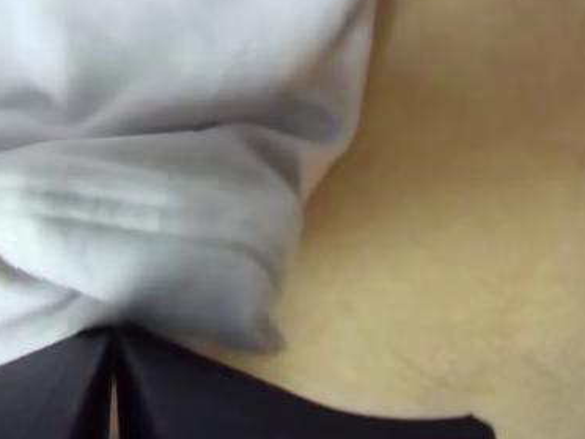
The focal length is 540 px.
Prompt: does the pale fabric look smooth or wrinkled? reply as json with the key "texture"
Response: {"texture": "wrinkled"}

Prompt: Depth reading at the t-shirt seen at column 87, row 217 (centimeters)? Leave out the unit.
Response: 10.4

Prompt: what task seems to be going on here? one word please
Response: folding

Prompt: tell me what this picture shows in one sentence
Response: a blurry close-up of a crumpled light grey or white piece of cloth on a tan surface, with something black along the bottom edge.

